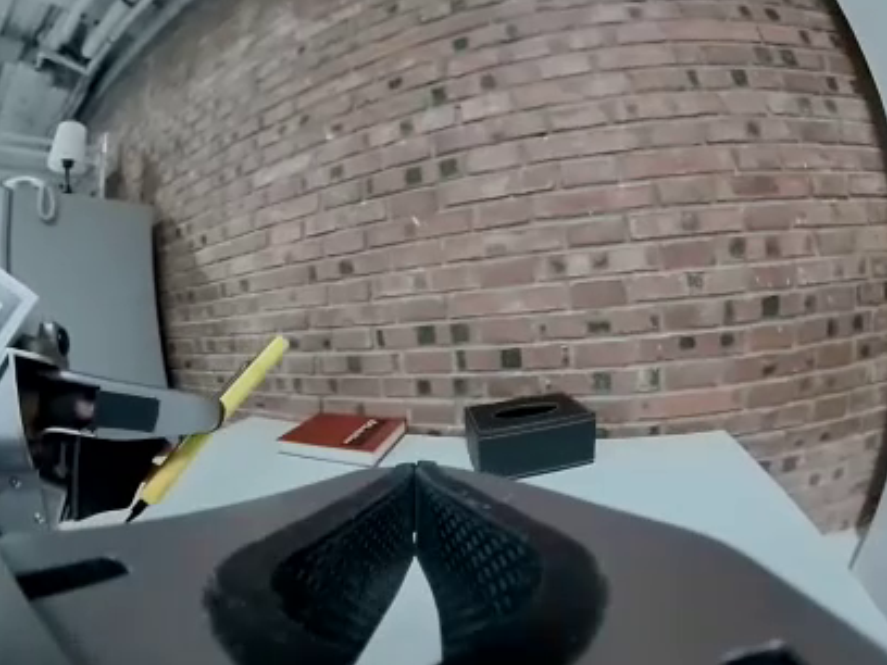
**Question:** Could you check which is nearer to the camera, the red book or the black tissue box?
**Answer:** the black tissue box

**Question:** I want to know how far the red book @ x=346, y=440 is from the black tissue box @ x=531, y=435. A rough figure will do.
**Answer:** around 37 cm

